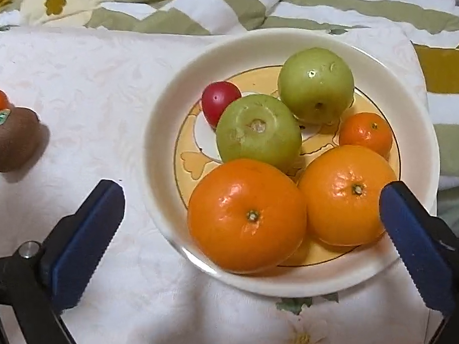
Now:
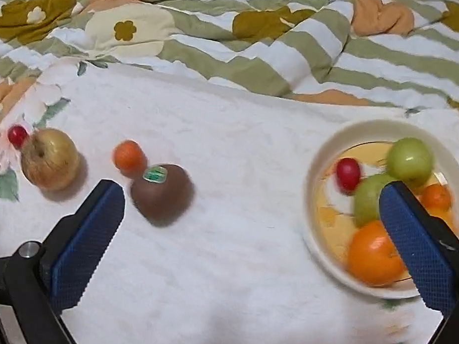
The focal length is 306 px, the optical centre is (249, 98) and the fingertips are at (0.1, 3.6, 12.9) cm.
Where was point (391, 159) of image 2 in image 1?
[283, 77]
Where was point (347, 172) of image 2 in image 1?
[219, 101]
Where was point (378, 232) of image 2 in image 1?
[237, 177]
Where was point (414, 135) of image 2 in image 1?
[325, 46]
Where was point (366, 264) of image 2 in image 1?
[207, 229]
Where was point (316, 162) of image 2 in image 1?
[174, 91]
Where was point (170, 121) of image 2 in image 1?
[45, 68]
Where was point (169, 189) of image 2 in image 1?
[11, 132]
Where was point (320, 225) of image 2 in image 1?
[173, 176]
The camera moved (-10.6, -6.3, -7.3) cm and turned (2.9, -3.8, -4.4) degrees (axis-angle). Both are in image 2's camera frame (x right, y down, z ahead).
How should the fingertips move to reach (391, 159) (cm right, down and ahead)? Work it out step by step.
Match in image 1: (283, 77)
Lens distortion: too large to triangulate
Depth ≈ 28.4 cm
Right of the camera ≈ 14.5 cm
Down from the camera ≈ 6.2 cm
From the fingertips = (right, down, depth) − fingertips = (14.5, 6.2, 28.4) − (0.1, 3.6, 12.9) = (14.4, 2.6, 15.5) cm
Between the fingers? no
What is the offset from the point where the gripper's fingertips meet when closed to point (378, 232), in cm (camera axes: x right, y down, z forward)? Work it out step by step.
Match in image 1: (237, 177)
Lens distortion: too large to triangulate
Depth ≈ 21.2 cm
Right of the camera ≈ 10.3 cm
Down from the camera ≈ 10.7 cm
From the fingertips = (right, down, depth) − fingertips = (10.3, 10.7, 21.2) − (0.1, 3.6, 12.9) = (10.2, 7.1, 8.3) cm
Between the fingers? no
